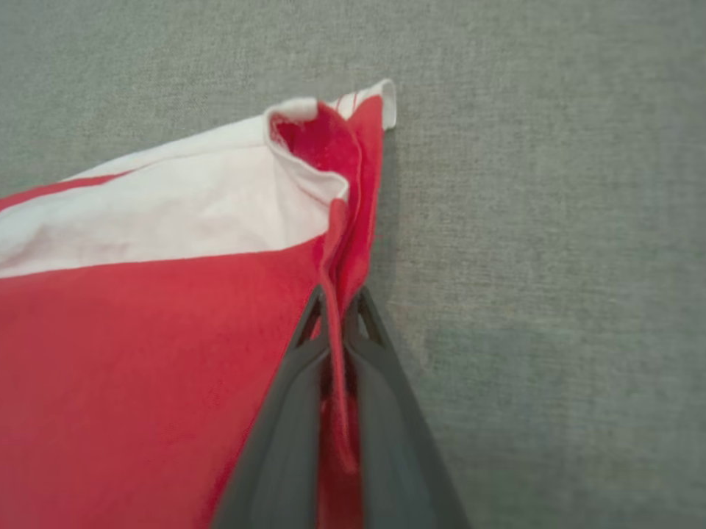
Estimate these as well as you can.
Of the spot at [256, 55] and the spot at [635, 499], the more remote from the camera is the spot at [256, 55].
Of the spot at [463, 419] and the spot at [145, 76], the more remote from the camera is the spot at [145, 76].
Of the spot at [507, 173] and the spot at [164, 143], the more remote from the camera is the spot at [164, 143].
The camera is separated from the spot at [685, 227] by 10.5 cm.
